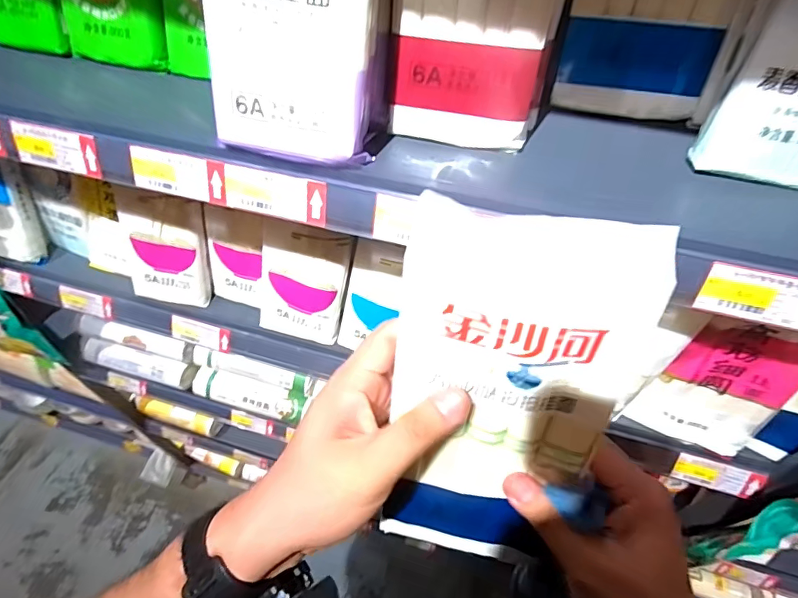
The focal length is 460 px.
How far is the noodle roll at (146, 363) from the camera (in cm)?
91.4
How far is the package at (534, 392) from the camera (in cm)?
28.5
